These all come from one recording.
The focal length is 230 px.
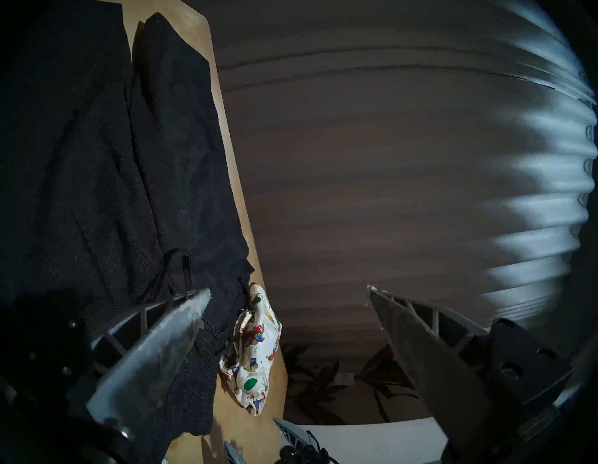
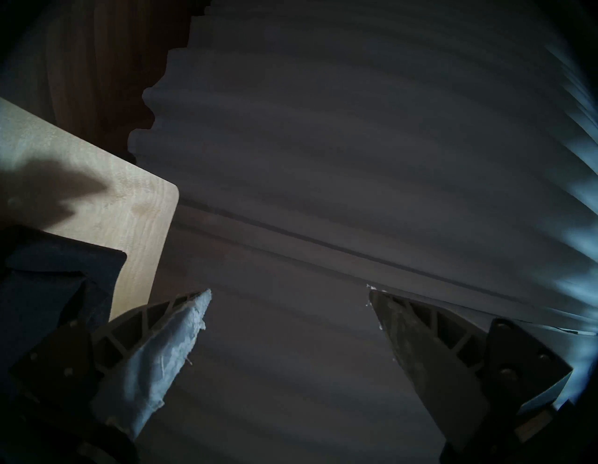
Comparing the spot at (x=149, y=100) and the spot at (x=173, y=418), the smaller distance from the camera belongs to the spot at (x=173, y=418).
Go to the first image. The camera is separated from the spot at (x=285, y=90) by eighty-eight centimetres.
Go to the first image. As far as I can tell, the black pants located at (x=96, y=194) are seventeen centimetres from the camera.
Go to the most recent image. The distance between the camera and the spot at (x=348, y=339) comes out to seventy-four centimetres.
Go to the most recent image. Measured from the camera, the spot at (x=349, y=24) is eighty-two centimetres away.
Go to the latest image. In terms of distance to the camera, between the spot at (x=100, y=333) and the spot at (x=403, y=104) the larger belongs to the spot at (x=403, y=104).
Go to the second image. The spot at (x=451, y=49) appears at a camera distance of seventy-six centimetres.
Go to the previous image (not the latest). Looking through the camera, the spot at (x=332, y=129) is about ninety-five centimetres away.
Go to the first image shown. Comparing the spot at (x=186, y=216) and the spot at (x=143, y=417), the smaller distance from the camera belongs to the spot at (x=143, y=417).
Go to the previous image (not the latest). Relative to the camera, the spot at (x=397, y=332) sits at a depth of nine centimetres.
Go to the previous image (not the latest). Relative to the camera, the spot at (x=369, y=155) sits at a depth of ninety-nine centimetres.
